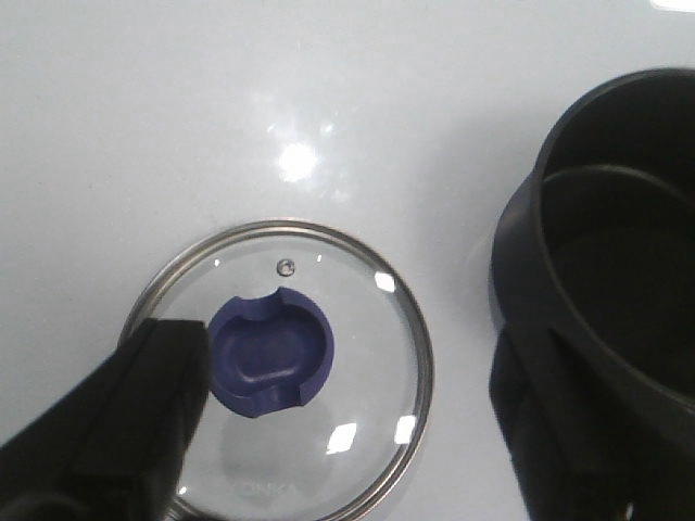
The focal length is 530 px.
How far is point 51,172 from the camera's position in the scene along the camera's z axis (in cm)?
34.0

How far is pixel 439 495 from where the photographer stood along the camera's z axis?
280 mm

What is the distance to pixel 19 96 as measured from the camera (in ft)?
1.176

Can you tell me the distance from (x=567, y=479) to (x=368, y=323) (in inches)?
9.44

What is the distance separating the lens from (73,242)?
323 mm

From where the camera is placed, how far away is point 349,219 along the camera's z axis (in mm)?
336

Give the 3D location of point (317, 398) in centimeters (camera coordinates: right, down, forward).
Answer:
(-1.7, 9.0, 29.6)

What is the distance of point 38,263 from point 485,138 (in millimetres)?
292

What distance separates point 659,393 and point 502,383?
0.157 m

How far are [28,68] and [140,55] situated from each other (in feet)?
0.245

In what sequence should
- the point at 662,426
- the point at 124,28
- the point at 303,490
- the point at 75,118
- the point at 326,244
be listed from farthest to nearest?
the point at 124,28 > the point at 75,118 > the point at 326,244 > the point at 303,490 > the point at 662,426

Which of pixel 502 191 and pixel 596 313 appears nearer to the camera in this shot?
pixel 596 313

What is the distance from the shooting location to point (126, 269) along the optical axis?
0.319 meters

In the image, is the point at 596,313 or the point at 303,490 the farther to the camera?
the point at 596,313

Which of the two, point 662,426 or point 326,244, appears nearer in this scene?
point 662,426

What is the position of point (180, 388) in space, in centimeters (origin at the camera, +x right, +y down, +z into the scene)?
(-2.7, 2.4, 8.5)

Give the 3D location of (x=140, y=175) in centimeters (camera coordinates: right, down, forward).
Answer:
(-13.3, -3.9, 34.2)

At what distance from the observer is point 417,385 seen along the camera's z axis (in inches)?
11.81

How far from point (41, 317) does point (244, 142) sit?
15.9 cm

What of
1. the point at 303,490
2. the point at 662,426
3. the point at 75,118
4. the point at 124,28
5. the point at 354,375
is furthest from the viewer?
the point at 124,28

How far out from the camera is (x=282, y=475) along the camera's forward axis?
281 millimetres

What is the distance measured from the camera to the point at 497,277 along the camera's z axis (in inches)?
12.14

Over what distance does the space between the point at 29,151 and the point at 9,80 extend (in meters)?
0.059
